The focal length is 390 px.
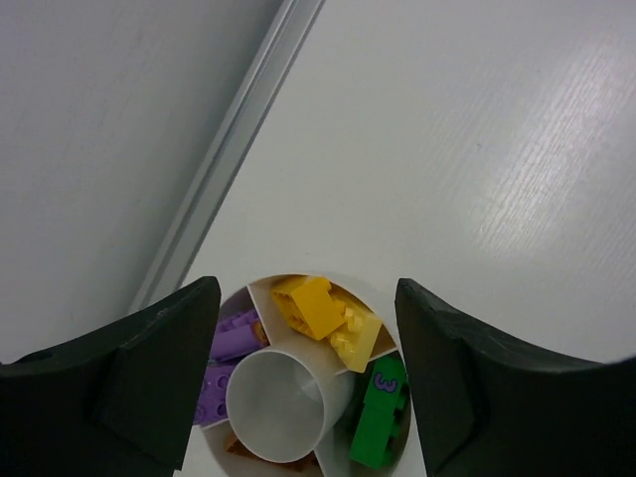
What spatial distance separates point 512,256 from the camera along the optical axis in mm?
286

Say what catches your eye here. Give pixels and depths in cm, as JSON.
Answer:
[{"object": "metal rail", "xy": [244, 139], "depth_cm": 38.9}]

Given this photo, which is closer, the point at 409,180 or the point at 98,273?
the point at 409,180

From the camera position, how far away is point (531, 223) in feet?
0.930

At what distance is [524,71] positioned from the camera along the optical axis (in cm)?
29.1

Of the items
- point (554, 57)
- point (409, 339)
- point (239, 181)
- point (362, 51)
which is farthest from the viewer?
point (239, 181)

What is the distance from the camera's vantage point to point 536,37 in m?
0.290

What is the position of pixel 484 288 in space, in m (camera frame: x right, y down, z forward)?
(0.123, 0.034, 0.292)

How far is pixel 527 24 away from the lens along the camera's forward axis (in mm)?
293

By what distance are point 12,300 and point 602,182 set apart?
18.77 inches

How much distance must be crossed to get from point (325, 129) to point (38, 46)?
8.39 inches

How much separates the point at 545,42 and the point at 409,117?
110 millimetres

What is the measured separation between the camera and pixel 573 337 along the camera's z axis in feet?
0.885

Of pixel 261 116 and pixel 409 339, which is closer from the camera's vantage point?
pixel 409 339

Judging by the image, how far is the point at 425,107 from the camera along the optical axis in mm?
315

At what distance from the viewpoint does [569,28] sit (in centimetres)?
28.3

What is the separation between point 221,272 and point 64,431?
0.310 m

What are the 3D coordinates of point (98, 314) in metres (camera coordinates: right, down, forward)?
(-0.241, 0.077, 0.418)
